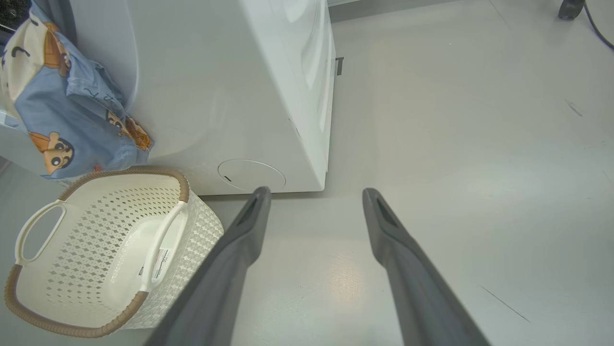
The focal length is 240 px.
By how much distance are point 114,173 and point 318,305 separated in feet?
1.338

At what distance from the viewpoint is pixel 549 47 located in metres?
0.506

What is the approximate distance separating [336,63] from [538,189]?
1.873 ft

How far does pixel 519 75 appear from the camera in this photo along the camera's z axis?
0.485 m

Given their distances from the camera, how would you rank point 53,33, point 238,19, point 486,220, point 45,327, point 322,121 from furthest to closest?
point 322,121 > point 486,220 > point 45,327 > point 53,33 > point 238,19

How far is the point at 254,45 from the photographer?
0.667 feet

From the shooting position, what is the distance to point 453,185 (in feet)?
1.288

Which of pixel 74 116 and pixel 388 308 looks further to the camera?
pixel 388 308

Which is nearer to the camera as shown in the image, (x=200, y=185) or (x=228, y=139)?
(x=228, y=139)

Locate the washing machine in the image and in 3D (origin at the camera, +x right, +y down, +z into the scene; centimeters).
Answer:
(215, 96), at (-9.6, -10.3, 25.4)

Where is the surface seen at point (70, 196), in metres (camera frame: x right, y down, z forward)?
(-0.426, 0.010, 0.417)

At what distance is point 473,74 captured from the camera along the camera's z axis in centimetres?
52.0

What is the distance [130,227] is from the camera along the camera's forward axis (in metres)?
0.510

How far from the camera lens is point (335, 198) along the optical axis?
440 millimetres

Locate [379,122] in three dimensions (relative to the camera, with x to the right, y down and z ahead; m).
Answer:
(0.163, -0.150, 0.514)

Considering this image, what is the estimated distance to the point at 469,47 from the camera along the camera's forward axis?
0.574 meters

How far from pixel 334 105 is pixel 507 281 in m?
0.480

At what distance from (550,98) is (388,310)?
51.5 cm
